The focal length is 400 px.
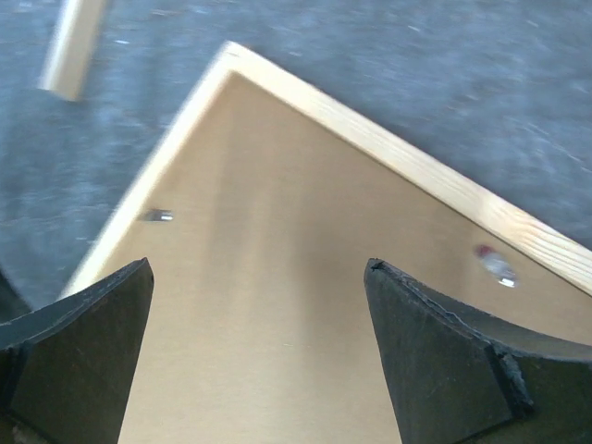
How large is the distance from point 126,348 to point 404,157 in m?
0.166

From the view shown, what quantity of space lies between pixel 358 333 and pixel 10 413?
183 mm

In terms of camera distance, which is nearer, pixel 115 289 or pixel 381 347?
pixel 115 289

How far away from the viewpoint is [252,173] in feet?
0.800

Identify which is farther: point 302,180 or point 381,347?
point 302,180

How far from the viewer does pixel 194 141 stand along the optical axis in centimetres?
25.5

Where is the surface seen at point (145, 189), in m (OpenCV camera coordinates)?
(-0.099, -0.022, 0.255)

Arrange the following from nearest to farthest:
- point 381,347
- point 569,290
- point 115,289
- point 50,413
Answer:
point 50,413 < point 115,289 < point 381,347 < point 569,290

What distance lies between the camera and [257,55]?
26.0cm

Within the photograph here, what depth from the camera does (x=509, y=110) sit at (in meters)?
0.216

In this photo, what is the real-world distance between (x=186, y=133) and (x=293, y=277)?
11.2 cm

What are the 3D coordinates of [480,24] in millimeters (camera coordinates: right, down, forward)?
(99, -107, 224)

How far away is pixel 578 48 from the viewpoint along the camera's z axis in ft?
0.690

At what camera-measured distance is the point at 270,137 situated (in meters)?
0.242

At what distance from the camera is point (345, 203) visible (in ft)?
0.754

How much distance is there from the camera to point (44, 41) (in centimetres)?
31.8

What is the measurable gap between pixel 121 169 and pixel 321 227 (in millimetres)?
155

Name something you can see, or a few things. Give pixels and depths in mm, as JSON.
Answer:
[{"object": "board", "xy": [269, 185], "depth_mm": 241}]
